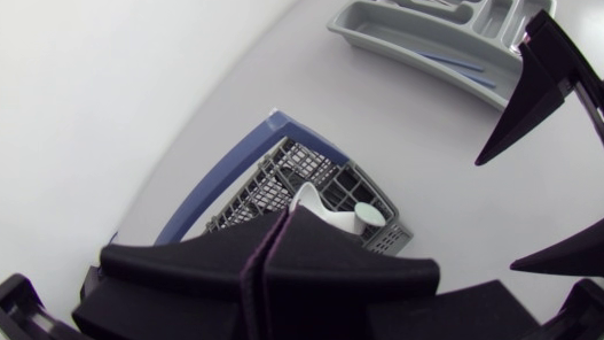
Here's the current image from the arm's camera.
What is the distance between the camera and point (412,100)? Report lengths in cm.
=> 34.4 centimeters
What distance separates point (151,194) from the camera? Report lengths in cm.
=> 66.3 centimeters
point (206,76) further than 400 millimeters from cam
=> yes
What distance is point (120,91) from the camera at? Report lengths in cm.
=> 52.7 centimeters
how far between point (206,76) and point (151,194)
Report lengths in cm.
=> 37.4 centimeters
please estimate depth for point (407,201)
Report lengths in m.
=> 0.300 meters
